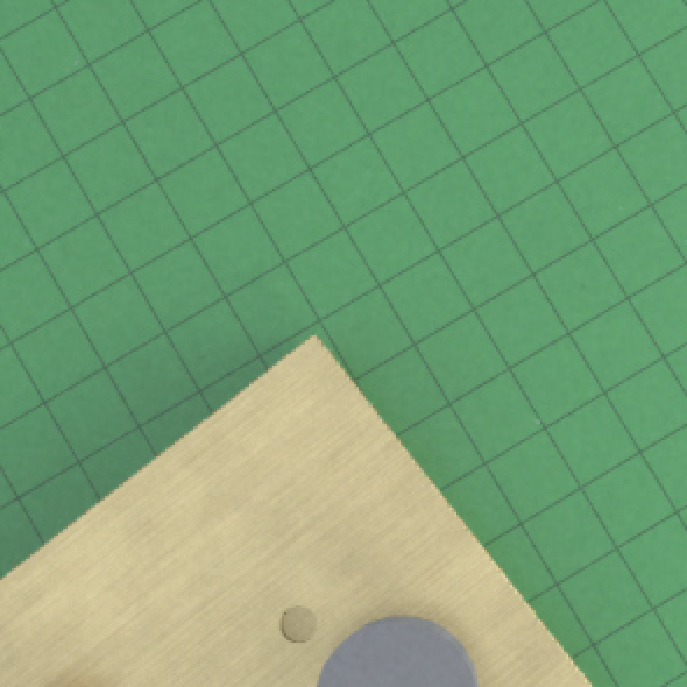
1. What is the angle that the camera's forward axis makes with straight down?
around 8 degrees
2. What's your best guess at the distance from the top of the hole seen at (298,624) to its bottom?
around 0.6 cm
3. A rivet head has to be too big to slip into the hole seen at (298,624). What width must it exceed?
around 1.2 cm
